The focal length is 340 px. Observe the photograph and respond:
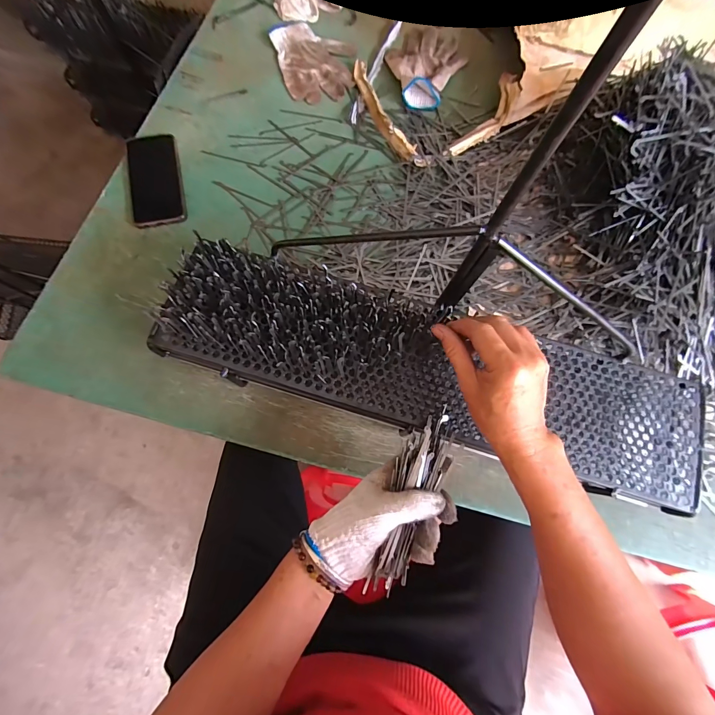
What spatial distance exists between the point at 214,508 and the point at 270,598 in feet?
0.81

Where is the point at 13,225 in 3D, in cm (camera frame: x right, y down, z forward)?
(-125.7, -48.2, 127.9)

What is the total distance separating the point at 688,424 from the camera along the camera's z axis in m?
0.37

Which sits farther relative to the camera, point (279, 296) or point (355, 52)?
point (355, 52)

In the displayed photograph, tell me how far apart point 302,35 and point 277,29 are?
0.151 ft

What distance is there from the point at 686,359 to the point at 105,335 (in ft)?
2.60

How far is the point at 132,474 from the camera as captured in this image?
1.01 meters

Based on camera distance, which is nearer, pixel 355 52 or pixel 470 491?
pixel 470 491

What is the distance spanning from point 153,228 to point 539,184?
0.62 meters

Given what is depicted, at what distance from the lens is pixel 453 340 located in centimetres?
30.3

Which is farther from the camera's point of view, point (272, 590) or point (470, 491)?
point (470, 491)

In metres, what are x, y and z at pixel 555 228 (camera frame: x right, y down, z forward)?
(0.309, -0.200, 0.531)

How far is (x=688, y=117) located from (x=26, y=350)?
2.954ft

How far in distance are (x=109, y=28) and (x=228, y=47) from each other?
59.4 centimetres

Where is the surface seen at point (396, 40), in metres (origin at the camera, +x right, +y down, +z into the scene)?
(0.074, -0.595, 0.645)

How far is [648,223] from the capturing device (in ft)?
1.58

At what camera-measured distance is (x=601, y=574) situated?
0.833ft

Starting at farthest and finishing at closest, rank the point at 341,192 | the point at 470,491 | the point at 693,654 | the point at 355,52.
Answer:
the point at 693,654, the point at 355,52, the point at 341,192, the point at 470,491

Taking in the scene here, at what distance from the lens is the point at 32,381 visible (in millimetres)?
438

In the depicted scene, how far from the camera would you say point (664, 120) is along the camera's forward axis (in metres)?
0.44

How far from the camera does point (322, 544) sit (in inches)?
11.75

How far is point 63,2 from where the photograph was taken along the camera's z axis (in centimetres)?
102.1

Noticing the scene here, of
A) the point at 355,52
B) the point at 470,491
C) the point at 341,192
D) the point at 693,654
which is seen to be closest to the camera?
the point at 470,491
